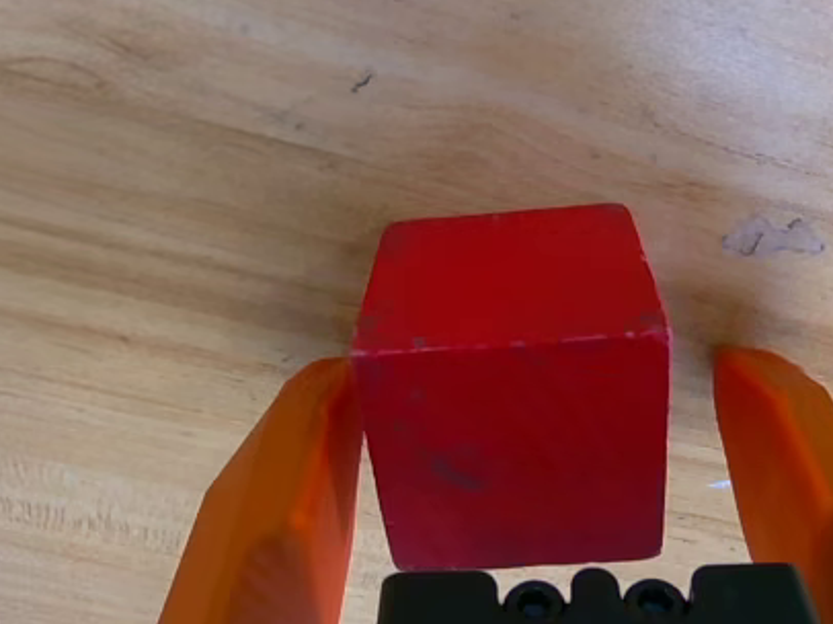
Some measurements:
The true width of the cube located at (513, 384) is 3.8 centimetres.
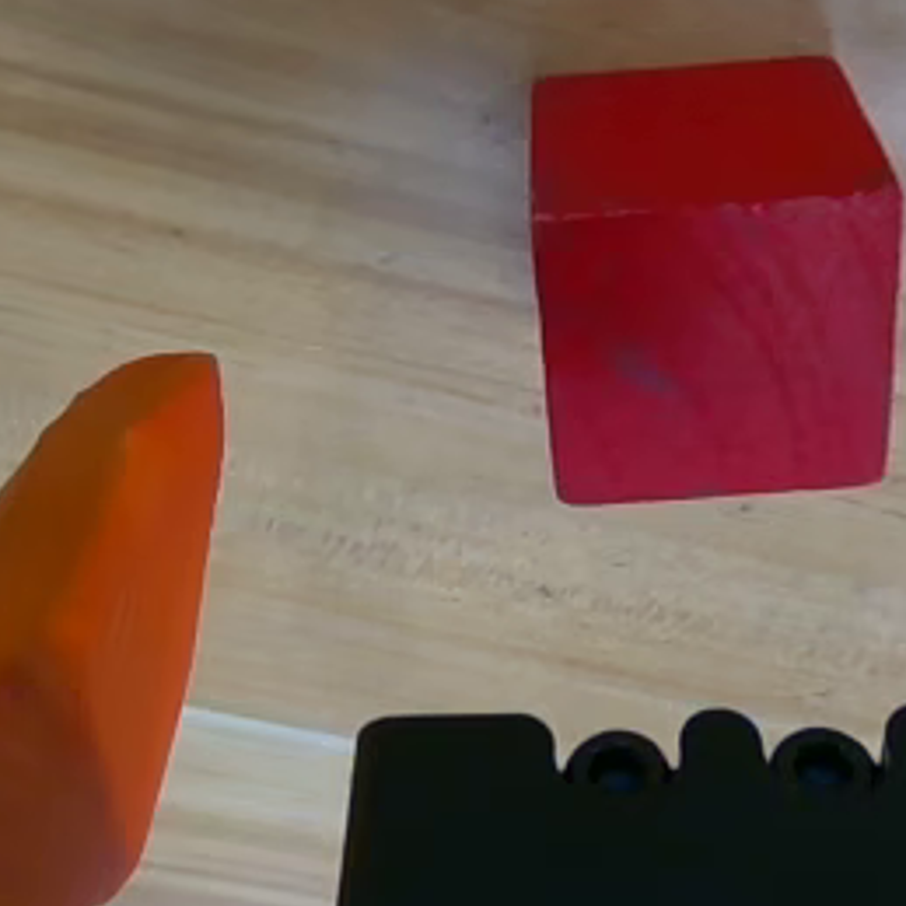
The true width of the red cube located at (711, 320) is 4.0 centimetres.
